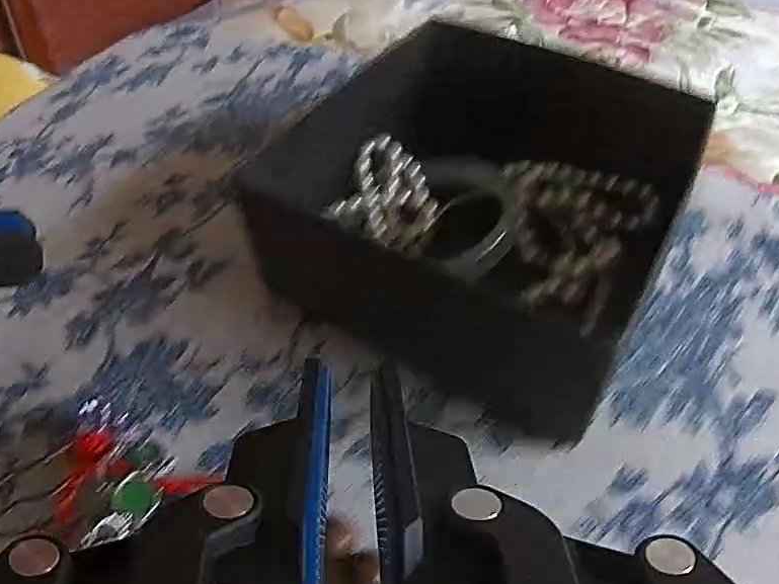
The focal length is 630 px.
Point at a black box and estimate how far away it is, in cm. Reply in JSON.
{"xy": [456, 90], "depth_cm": 26.4}
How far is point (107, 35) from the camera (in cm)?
96.6
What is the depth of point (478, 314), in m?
0.157
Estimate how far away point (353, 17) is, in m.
0.964
